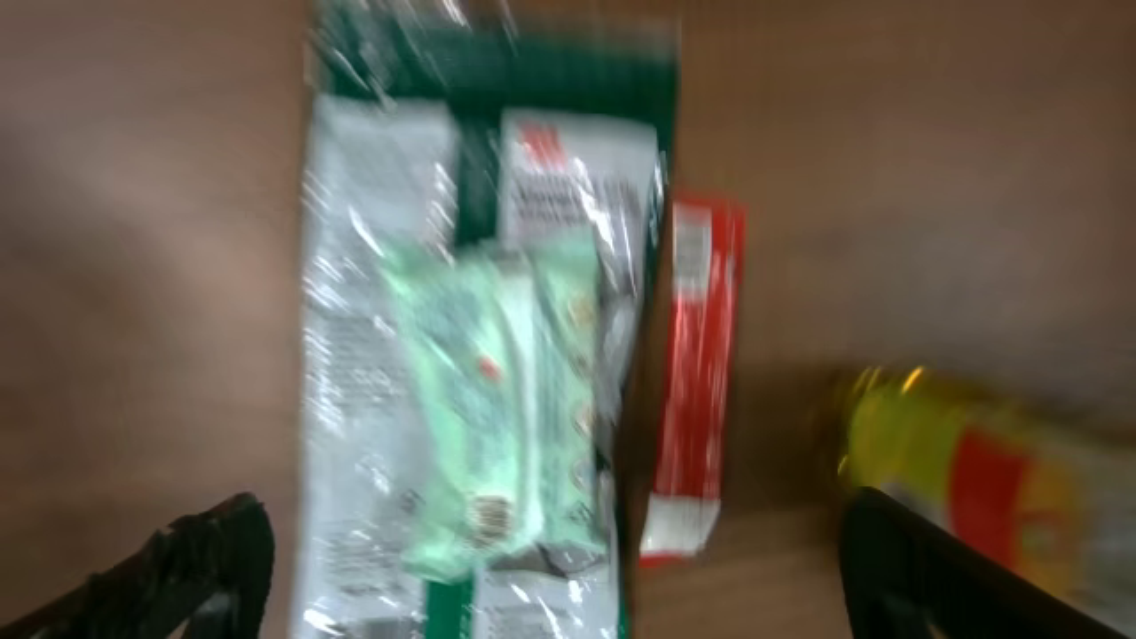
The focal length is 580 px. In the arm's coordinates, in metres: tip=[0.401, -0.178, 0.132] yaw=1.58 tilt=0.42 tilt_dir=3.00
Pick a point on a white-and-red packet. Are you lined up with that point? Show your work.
White-and-red packet: pixel (707, 220)
Going straight down, the gripper lands at: (548, 406)
Error right in the image ≈ 0.066 m
Error up in the image ≈ 0.069 m
Image right, in the arm's axes = (cos(yaw), sin(yaw)) = (cos(1.58), sin(1.58)) = (-0.009, 1.000)
Image up, in the arm's axes = (-sin(yaw), cos(yaw)) = (-1.000, -0.009)
Move = error right · image right + error up · image up = 0.066 · (-0.009, 1.000) + 0.069 · (-1.000, -0.009) = (-0.070, 0.065) m
Goal = tip + move = (0.401, -0.178) + (-0.070, 0.065) = (0.331, -0.113) m
Distance to move = √((-0.070)² + 0.065²) = 0.096 m
Lined up (within 0.02 m)? 0.096 ≥ 0.02, so no
